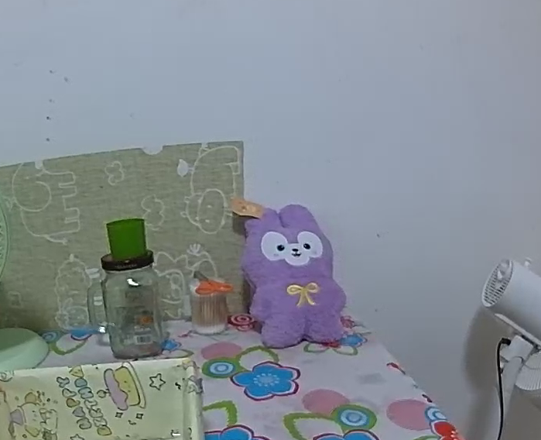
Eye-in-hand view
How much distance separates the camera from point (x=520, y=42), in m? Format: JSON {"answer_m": 0.830}
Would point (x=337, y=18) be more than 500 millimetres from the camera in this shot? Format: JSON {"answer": true}
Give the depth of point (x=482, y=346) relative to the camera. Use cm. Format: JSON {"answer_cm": 90.9}
